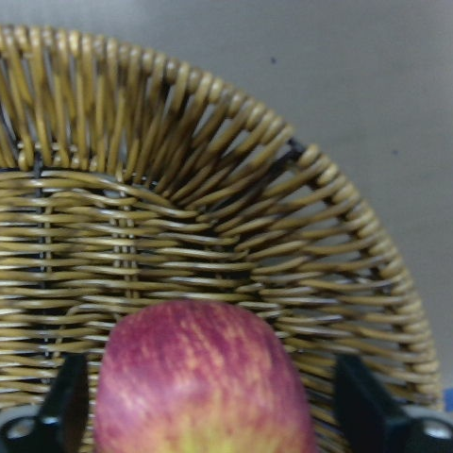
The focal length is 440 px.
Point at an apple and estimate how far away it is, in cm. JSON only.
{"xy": [198, 377], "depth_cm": 9.5}
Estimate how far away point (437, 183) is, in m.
0.158
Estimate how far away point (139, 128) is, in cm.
13.6
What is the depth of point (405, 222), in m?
0.159
